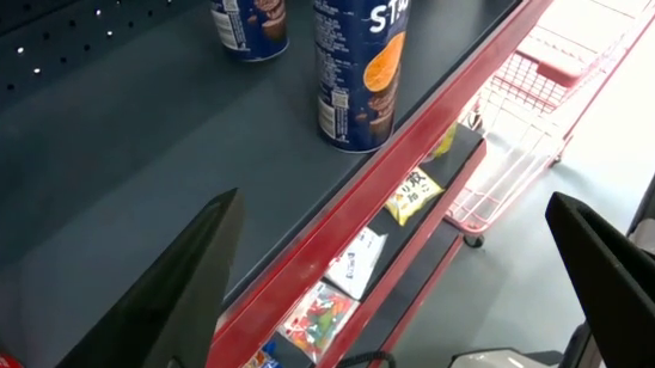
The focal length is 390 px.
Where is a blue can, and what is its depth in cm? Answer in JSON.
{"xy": [360, 25], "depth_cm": 25.3}
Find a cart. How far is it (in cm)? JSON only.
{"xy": [527, 108], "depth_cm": 90.1}
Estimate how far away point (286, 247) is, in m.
0.29
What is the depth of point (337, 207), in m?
0.32
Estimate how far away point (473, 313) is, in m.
1.25
